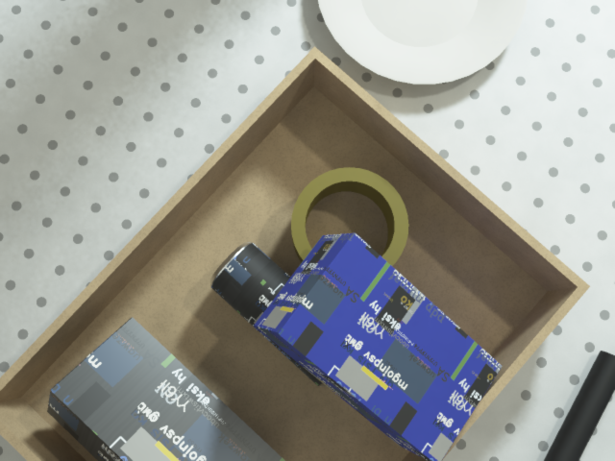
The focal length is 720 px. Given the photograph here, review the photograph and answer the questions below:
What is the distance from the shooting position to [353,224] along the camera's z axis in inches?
25.89

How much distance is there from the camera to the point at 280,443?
24.87 inches

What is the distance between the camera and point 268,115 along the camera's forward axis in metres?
0.617

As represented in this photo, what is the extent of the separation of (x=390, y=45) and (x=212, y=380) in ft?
1.148

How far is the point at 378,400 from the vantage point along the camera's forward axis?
1.740 ft

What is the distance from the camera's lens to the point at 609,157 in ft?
2.201

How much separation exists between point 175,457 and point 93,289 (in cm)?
14.7

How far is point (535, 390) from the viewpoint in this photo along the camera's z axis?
642 mm

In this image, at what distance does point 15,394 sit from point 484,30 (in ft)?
1.746

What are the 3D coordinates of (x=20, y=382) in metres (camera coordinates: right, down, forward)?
(-0.238, 0.127, 0.597)

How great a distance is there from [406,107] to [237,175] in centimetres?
17.1

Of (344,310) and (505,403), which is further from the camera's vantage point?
(505,403)

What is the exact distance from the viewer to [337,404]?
63.6 cm

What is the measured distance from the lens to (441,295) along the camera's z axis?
2.132ft

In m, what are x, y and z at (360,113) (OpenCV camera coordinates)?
(0.047, -0.103, 0.635)

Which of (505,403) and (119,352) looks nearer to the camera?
(119,352)

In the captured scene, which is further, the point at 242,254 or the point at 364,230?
the point at 364,230

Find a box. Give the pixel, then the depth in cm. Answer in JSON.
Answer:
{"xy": [380, 345], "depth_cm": 53.3}
